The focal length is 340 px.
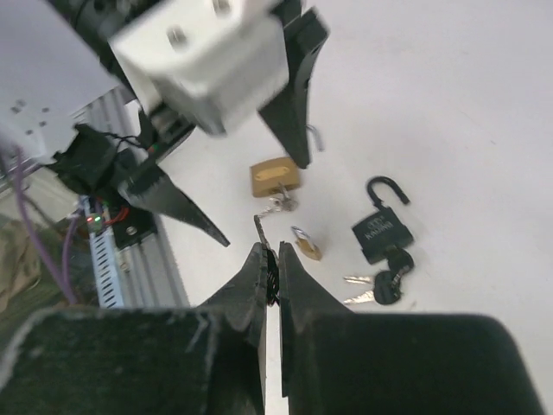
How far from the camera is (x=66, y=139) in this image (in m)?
0.429

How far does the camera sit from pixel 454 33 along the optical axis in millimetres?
523

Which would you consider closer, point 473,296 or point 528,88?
point 473,296

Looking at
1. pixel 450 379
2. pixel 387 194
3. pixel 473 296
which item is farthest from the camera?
pixel 387 194

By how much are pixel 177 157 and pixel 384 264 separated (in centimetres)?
37.8

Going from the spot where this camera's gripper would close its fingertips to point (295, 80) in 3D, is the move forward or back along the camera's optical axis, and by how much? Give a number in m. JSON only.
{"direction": "forward", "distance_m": 0.053}

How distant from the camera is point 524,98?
1.425 feet

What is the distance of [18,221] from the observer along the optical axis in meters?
0.877

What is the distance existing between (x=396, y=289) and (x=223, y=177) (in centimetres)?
29.8

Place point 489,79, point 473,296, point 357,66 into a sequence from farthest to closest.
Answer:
point 357,66 > point 489,79 > point 473,296

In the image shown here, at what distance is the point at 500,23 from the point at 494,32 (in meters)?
0.019

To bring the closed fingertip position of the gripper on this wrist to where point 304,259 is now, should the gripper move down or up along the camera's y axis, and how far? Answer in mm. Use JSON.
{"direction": "down", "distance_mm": 45}

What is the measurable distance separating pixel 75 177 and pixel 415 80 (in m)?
0.505

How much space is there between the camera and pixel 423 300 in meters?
0.359

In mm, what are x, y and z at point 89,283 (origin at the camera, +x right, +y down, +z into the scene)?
(-294, 114, 520)

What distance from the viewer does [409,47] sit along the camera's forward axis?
53.6 cm

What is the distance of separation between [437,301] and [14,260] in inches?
37.29

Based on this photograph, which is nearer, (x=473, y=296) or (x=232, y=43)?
(x=232, y=43)

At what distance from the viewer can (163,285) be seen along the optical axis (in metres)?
0.464

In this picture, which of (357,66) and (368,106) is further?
(357,66)

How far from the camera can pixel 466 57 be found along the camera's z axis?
1.618 feet

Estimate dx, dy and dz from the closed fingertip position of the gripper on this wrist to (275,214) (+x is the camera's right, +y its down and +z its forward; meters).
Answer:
(-0.002, -0.011, 0.314)

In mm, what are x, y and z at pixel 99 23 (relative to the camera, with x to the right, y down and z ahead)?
(-90, -94, 169)

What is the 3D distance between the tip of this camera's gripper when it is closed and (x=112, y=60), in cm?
13.4

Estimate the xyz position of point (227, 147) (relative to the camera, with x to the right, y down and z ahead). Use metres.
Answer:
(-0.082, -0.102, 0.548)

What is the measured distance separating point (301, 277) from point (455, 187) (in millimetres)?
373

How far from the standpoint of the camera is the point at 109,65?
184mm
